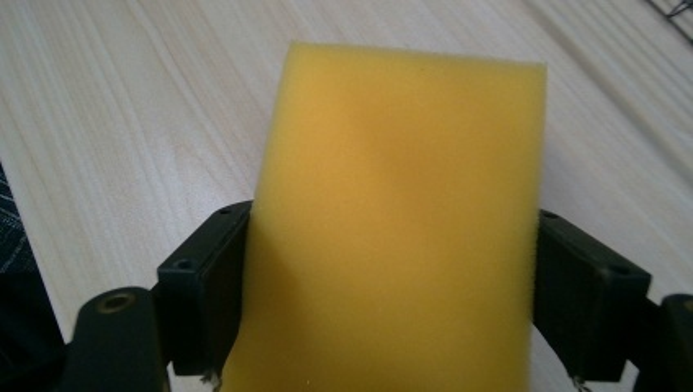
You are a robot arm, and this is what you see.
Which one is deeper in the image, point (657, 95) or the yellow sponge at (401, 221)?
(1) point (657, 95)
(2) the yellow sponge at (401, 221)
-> 1
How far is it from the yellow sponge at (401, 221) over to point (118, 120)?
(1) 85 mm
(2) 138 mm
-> 2
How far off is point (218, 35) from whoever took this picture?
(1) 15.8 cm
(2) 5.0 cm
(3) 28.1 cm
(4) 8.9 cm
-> 1
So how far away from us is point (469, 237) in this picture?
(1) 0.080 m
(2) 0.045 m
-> 1
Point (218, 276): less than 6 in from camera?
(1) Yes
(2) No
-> 1
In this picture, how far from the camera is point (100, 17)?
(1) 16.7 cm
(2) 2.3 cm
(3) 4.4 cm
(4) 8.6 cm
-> 1
